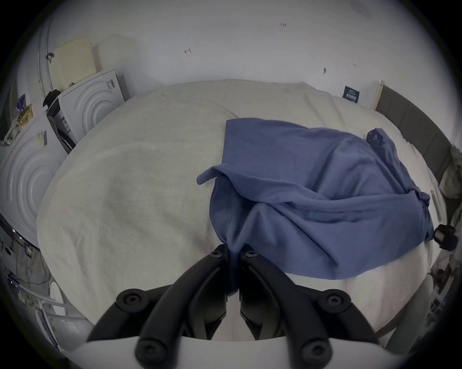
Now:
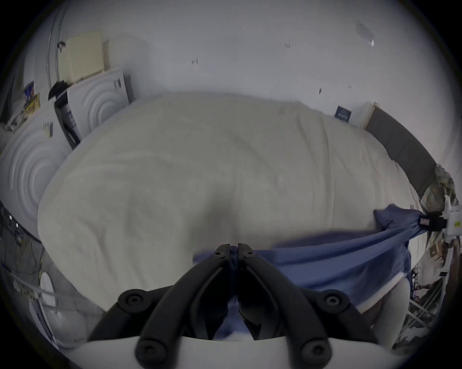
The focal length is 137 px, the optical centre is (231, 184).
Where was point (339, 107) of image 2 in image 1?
[347, 87]
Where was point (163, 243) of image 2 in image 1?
[139, 257]
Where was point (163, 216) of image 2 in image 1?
[140, 220]
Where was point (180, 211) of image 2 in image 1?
[160, 213]
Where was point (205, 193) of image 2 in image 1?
[194, 187]
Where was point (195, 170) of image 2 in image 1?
[183, 158]
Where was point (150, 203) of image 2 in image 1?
[128, 204]
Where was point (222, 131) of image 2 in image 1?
[218, 111]
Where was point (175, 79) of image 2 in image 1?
[169, 72]
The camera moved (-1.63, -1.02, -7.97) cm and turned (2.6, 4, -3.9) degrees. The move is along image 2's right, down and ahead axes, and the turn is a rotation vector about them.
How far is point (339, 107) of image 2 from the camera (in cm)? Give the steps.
Same point in image 1: (347, 87)
Lens distortion: too large to triangulate
Depth by eye ≈ 82.6 cm
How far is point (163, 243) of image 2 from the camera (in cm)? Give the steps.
Same point in image 1: (139, 257)
Lens distortion: too large to triangulate
Depth by eye ≈ 19.7 cm
